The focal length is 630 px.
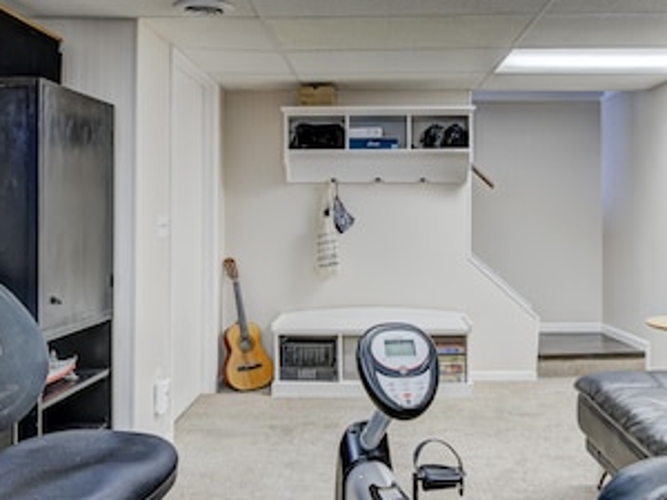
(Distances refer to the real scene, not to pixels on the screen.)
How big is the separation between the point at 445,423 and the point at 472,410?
1.00 ft

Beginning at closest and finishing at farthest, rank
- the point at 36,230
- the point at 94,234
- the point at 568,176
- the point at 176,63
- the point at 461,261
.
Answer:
the point at 36,230 → the point at 94,234 → the point at 176,63 → the point at 461,261 → the point at 568,176

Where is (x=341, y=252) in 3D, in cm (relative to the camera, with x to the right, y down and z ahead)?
(8, 0, 486)

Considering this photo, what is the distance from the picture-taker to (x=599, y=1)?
8.52 ft

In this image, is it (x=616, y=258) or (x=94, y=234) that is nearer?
(x=94, y=234)

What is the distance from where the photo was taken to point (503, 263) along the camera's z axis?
19.3 feet

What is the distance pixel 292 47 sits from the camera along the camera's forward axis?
11.7 ft

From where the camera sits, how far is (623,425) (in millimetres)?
2354

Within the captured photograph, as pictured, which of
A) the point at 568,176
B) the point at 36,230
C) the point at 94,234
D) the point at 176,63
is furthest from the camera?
the point at 568,176

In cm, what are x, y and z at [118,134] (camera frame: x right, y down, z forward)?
(-101, -57, 315)

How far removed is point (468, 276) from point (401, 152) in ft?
3.50

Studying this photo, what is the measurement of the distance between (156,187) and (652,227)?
3.48m

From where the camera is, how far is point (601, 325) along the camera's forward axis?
565cm

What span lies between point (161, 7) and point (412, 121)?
2.25m

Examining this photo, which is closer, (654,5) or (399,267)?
(654,5)

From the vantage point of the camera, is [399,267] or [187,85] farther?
[399,267]

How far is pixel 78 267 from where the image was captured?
279 cm

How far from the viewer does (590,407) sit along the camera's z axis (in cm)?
270

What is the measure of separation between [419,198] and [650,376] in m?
2.35

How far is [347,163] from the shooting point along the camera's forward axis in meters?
4.77

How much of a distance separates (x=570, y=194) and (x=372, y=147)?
2.26m

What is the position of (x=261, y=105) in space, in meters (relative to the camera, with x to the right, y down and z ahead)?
(-0.53, -1.12, 4.88)

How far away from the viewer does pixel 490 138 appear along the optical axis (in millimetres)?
5864
